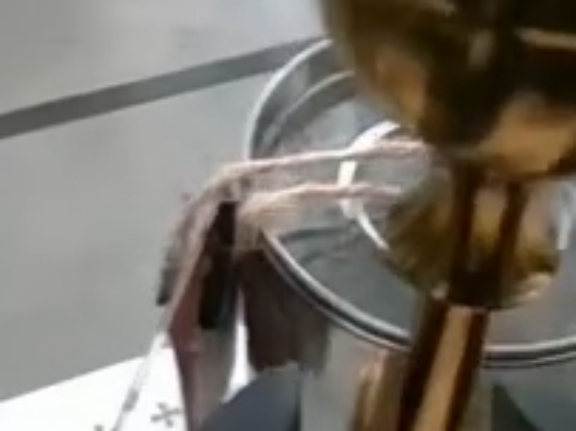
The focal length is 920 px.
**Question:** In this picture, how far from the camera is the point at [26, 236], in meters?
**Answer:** 1.673 m

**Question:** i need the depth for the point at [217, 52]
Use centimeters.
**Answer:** 203.5 cm

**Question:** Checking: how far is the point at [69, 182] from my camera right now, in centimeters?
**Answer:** 176.3 cm

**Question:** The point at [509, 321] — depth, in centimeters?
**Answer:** 14.1 cm

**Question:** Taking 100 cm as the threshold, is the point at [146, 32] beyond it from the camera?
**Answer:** yes

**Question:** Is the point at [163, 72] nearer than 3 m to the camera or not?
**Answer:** yes

